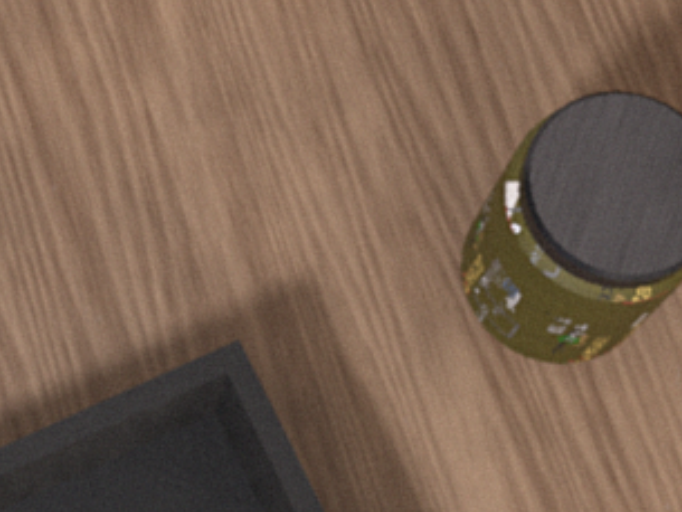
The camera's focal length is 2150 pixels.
[request] How far is the jar at (591, 226) from me, looking through this camera? Report lengths in millimeters. No need to be exact.
[reply] 825 mm.
[request] How far is the spot at pixel (204, 472) from me, looking through this camera? Report lengths in millimeters. No need to be exact.
[reply] 904 mm.
[request] How far is the spot at pixel (204, 61) from me, looking through this camera? Report lengths in millimeters. No need to be exact.
[reply] 960 mm.
[request] How far is the spot at pixel (680, 133) from me, looking through this camera? Report lengths in millimeters. No need to be exact.
[reply] 840 mm.
[request] How far is the spot at pixel (586, 133) from me, looking through this camera? Report lengths in millimeters. No need to be exact.
[reply] 835 mm.
